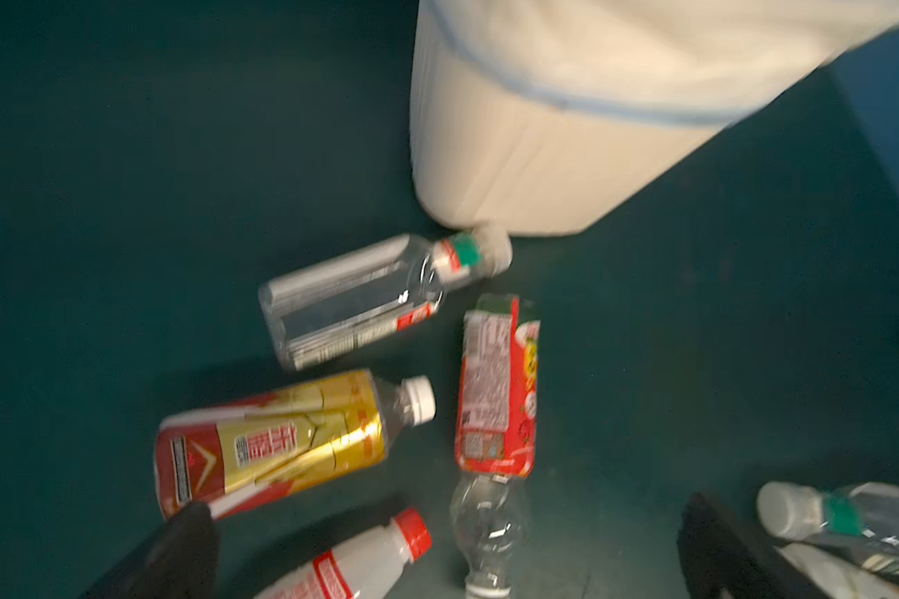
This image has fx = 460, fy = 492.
the bottle at pixel (336,306) lateral side vs the fingertips:
left
the bottle at pixel (336,306) forward distance from tips along the tool axis:
0.226 meters
